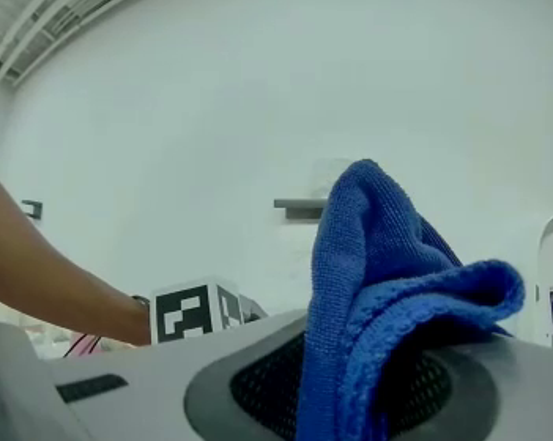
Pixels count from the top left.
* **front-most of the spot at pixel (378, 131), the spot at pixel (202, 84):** The spot at pixel (378, 131)
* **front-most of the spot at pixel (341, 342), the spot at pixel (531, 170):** The spot at pixel (341, 342)
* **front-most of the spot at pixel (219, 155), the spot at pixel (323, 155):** The spot at pixel (323, 155)
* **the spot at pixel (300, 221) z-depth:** 0.679m
